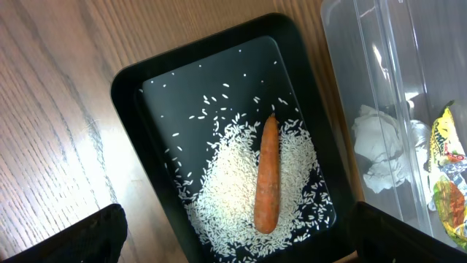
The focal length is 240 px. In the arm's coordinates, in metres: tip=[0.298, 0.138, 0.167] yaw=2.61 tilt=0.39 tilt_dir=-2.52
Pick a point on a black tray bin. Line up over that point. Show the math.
Black tray bin: pixel (132, 88)
Spot straight below the gripper: (208, 146)
Offset right in the picture ≈ -0.080 m
Offset up in the picture ≈ 0.062 m
Picture right, in the arm's axes = (cos(yaw), sin(yaw)) = (cos(2.61), sin(2.61)) = (-0.862, 0.507)
Picture up, in the arm's axes = (-sin(yaw), cos(yaw)) = (-0.507, -0.862)
Move = offset right * picture right + offset up * picture up = -0.080 * (-0.862, 0.507) + 0.062 * (-0.507, -0.862) = (0.038, -0.094) m
New position = tip + move = (0.298, 0.138) + (0.038, -0.094) = (0.336, 0.044) m
Distance to move = sqrt(0.038^2 + (-0.094)^2) = 0.101 m
Lined up before moving (within 0.02 m)? 0.101 >= 0.02, so no
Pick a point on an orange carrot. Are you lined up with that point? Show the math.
Orange carrot: pixel (268, 175)
Spot straight below the gripper: (208, 146)
Offset right in the picture ≈ 0.062 m
Offset up in the picture ≈ -0.029 m
Picture right, in the arm's axes = (cos(yaw), sin(yaw)) = (cos(2.61), sin(2.61)) = (-0.862, 0.507)
Picture up, in the arm's axes = (-sin(yaw), cos(yaw)) = (-0.507, -0.862)
Move = offset right * picture right + offset up * picture up = 0.062 * (-0.862, 0.507) + (-0.029) * (-0.507, -0.862) = (-0.039, 0.056) m
New position = tip + move = (0.298, 0.138) + (-0.039, 0.056) = (0.259, 0.194) m
Distance to move = sqrt((-0.039)^2 + 0.056^2) = 0.068 m
Lined up (within 0.02 m)? 0.068 >= 0.02, so no
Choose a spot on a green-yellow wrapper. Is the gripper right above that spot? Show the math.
Green-yellow wrapper: pixel (445, 168)
Spot straight below the gripper: (208, 146)
Offset right in the picture ≈ 0.261 m
Offset up in the picture ≈ -0.020 m
Picture right, in the arm's axes = (cos(yaw), sin(yaw)) = (cos(2.61), sin(2.61)) = (-0.862, 0.507)
Picture up, in the arm's axes = (-sin(yaw), cos(yaw)) = (-0.507, -0.862)
Move = offset right * picture right + offset up * picture up = 0.261 * (-0.862, 0.507) + (-0.020) * (-0.507, -0.862) = (-0.215, 0.150) m
New position = tip + move = (0.298, 0.138) + (-0.215, 0.150) = (0.083, 0.288) m
Distance to move = sqrt((-0.215)^2 + 0.150^2) = 0.262 m
Lined up (within 0.02 m)? 0.262 >= 0.02, so no
